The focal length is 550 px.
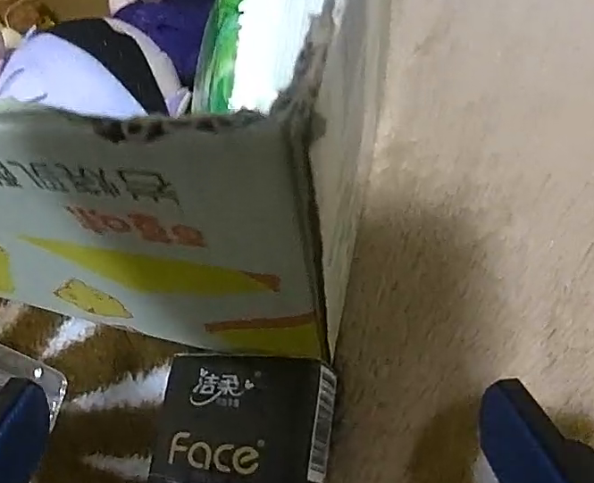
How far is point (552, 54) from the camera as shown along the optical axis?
8.28 inches

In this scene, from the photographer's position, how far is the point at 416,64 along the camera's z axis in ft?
0.696

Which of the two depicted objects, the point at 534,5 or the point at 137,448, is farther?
the point at 534,5

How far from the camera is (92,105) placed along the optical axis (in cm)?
15.2

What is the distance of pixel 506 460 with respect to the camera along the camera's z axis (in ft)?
0.319

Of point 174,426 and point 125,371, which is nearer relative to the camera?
point 174,426

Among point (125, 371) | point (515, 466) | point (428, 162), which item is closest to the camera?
point (515, 466)

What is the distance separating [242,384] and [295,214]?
0.075 m

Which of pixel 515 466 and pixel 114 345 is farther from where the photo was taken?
pixel 114 345

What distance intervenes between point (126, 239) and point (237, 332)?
0.050 meters

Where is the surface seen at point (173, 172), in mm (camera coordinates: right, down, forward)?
(-16, -9, 71)

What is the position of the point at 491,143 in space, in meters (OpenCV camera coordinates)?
(0.072, -0.036, 0.192)

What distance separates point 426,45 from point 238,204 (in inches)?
6.77

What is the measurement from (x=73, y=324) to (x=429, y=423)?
11.9 cm

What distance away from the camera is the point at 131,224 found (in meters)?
0.088

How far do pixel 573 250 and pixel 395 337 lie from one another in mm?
69

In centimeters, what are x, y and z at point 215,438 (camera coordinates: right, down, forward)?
(-2.0, 5.0, 13.2)

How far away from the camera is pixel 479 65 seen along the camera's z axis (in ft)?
0.688

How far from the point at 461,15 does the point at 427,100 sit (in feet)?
0.184

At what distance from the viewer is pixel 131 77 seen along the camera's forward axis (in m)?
0.158

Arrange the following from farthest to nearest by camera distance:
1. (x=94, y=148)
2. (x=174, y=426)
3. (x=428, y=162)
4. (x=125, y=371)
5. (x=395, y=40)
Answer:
1. (x=395, y=40)
2. (x=428, y=162)
3. (x=125, y=371)
4. (x=174, y=426)
5. (x=94, y=148)

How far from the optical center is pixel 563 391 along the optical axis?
15.3 centimetres

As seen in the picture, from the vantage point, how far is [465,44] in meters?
0.216
